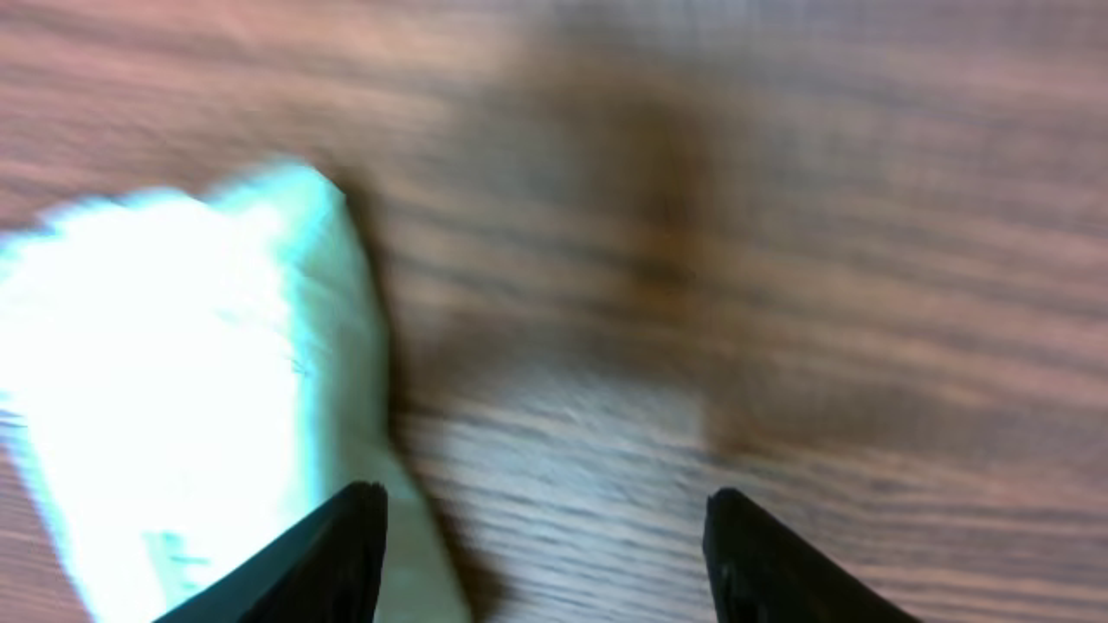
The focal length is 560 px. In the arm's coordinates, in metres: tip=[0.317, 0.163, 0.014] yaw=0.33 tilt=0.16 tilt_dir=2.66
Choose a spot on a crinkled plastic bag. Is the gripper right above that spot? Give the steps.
Crinkled plastic bag: pixel (194, 327)
Where the gripper would land: (559, 454)
Error right in the picture ≈ -0.069 m
Error up in the picture ≈ 0.027 m
Picture right, in the arm's axes = (cos(yaw), sin(yaw)) = (cos(0.33), sin(0.33)) = (0.946, 0.324)
Picture up, in the arm's axes = (-sin(yaw), cos(yaw)) = (-0.324, 0.946)
Move = error right × picture right + error up × picture up = -0.069 × (0.946, 0.324) + 0.027 × (-0.324, 0.946) = (-0.074, 0.003) m
Goal = tip + move = (0.317, 0.163) + (-0.074, 0.003) = (0.243, 0.166) m
Length of the move = √((-0.074)² + 0.003²) = 0.074 m
Lined up (within 0.02 m)? 0.074 ≥ 0.02, so no
